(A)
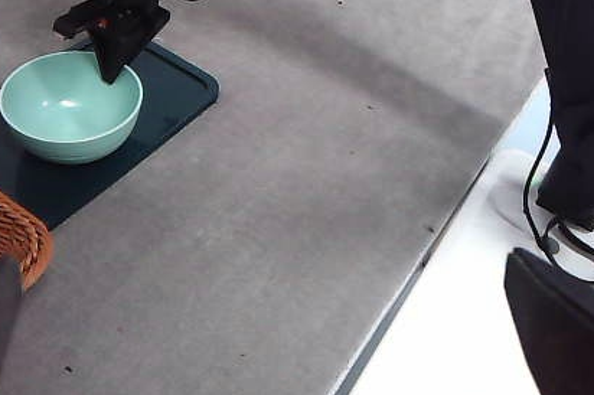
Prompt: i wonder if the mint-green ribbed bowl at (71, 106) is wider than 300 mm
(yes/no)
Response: No

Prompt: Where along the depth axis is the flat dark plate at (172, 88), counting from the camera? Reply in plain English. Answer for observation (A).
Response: Depth: 681 mm.

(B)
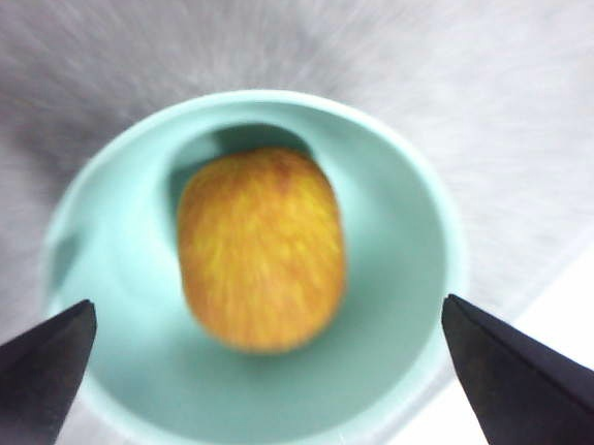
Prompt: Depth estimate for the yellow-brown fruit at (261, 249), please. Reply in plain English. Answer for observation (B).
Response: I'd estimate 146 mm.

